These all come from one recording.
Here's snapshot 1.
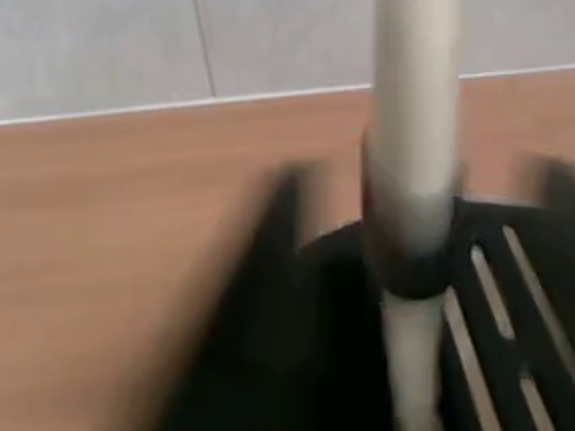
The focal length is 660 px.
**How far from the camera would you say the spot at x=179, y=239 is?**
51.8 cm

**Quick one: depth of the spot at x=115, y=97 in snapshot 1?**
68.3 cm

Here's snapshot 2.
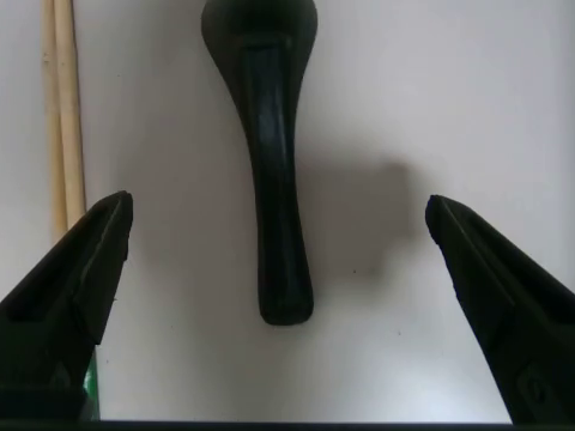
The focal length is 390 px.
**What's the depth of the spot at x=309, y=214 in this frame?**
17.7 cm

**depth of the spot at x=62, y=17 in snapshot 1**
62.6 cm

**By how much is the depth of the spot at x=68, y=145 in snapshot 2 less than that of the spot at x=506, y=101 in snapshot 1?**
47.5 cm

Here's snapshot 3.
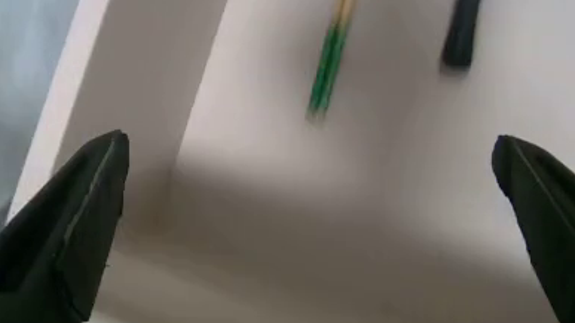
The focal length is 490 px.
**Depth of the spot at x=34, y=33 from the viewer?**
88.3 cm

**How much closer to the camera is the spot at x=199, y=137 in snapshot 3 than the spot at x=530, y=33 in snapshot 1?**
24.4 cm

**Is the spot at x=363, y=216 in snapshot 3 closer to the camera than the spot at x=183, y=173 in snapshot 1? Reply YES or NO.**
YES

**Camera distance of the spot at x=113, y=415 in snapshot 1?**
39.6 cm

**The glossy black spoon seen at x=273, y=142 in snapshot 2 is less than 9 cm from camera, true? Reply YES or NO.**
NO

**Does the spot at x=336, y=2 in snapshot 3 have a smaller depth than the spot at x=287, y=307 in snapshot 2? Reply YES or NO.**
NO

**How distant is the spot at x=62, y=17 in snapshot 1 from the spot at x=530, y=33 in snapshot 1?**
45.9 cm

